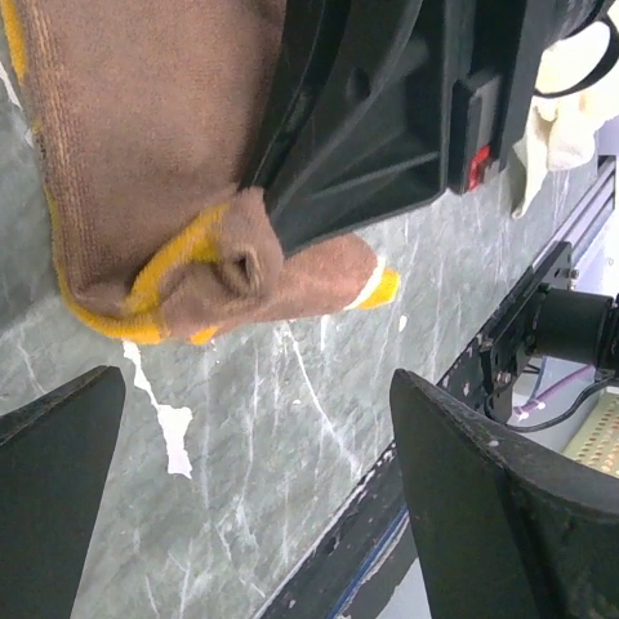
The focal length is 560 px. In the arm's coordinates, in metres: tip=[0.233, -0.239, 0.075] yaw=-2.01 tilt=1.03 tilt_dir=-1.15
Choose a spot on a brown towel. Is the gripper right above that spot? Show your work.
Brown towel: pixel (143, 71)
Going straight down, the gripper lands at: (140, 344)
Gap right in the image ≈ 0.003 m
Gap up in the image ≈ 0.087 m
Image right, in the arm's axes = (cos(yaw), sin(yaw)) = (cos(-2.01), sin(-2.01)) = (-0.425, -0.905)
Image up, in the arm's axes = (-sin(yaw), cos(yaw)) = (0.905, -0.425)
Move = gap right × image right + gap up × image up = 0.003 × (-0.425, -0.905) + 0.087 × (0.905, -0.425) = (0.077, -0.040) m
Target = tip + move = (0.233, -0.239) + (0.077, -0.040) = (0.310, -0.279) m
Length of the move = √(0.077² + (-0.040)²) = 0.087 m
Lined up (within 0.02 m)? 0.087 ≥ 0.02, so no
